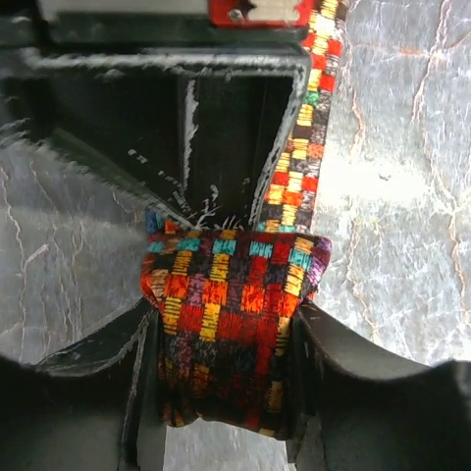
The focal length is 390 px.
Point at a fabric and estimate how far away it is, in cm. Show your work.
Location: (228, 289)
Edges: (216, 419), (239, 231)
Size in pixels = sqrt((239 - 216)^2 + (419 - 231)^2) = 189 px
Real size: about 5.5 cm
Depth = focal length * real size / size in pixels = 390 * 5.5 / 189 = 11.3 cm
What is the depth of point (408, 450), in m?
0.042
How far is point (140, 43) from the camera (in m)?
0.069
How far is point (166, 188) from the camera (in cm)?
10.6
